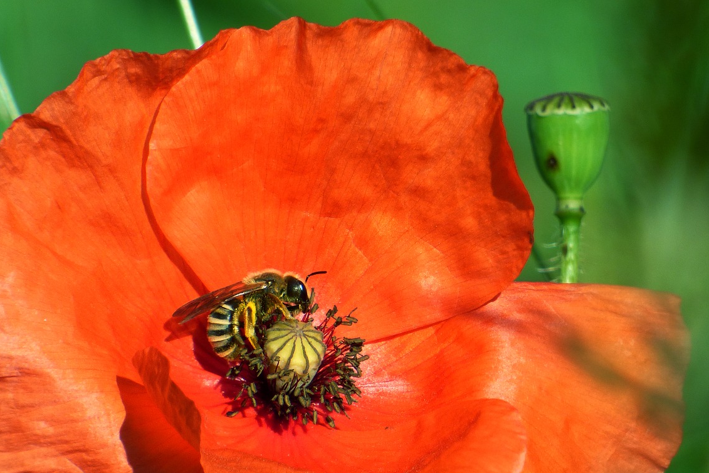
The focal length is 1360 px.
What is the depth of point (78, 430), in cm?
11.7
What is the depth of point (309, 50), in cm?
12.9
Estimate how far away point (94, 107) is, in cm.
12.3
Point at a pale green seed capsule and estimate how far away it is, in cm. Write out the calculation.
Position in the image: (568, 140)
Opposite edges: (567, 93), (572, 200)
Apparent span = sqrt((572 - 567)^2 + (200 - 93)^2) = 107 px
True span ≈ 1.0 cm
Depth = focal length * true span / apparent span = 1360 * 1.0 / 107 = 12.7 cm
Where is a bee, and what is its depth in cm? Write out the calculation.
Position in the image: (247, 309)
Opposite edges: (179, 322), (325, 272)
Apparent span = sqrt((325 - 179)^2 + (322 - 272)^2) = 154 px
True span ≈ 1.6 cm
Depth = focal length * true span / apparent span = 1360 * 1.6 / 154 = 14.1 cm
